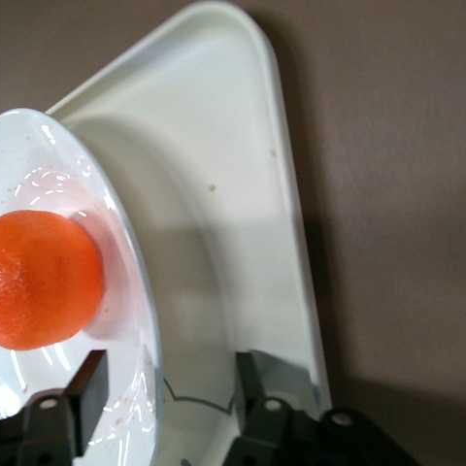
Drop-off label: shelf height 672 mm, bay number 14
Q1. Is it a move to the right to line the TCP up with the plate at <20, 165>? True or false?
A1. false

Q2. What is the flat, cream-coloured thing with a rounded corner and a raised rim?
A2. A tray

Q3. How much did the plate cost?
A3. The photo can't show what the plate cost.

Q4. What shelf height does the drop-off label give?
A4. 672 mm

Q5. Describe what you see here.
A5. A round orange fruit sits on a shiny white plate, which rests over a cream tray with rounded corners. The tray is on a plain brown surface. Two black gripper fingers reach in from the bottom edge.

Q6. Work out how the tool tip must move in its own frame to touch the orange at <33, 280>. Use mm.
A6. Travel 64 millimeters to the left, 38 millimeters up and 13 millimeters forward.

Q7. In the gripper's camera frame: up or down to point at the plate at <20, 165>?
A7. It's up.

